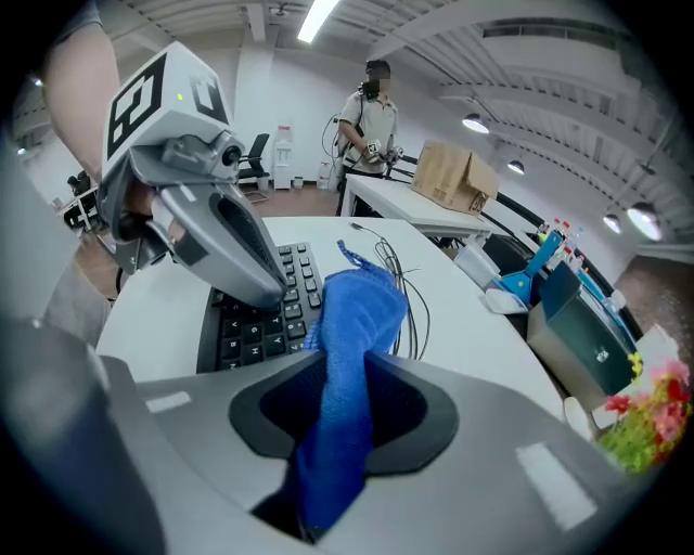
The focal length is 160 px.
Operator: I need to know: is the blue cloth at pixel (352, 315) over 78 millimeters from the camera?
Robot: Yes
Operator: what's the real distance the blue cloth at pixel (352, 315) to the keys at pixel (255, 320)
Robot: Roughly 91 millimeters
Operator: Estimate depth: the keys at pixel (255, 320).
Robot: Roughly 132 millimeters
Operator: Is it the person at pixel (363, 126) or pixel (427, 134) that's closer to the camera?
Robot: The person at pixel (363, 126)
Operator: what's the real distance pixel (431, 287) to the person at pixel (363, 126)
Robot: Roughly 1345 millimeters
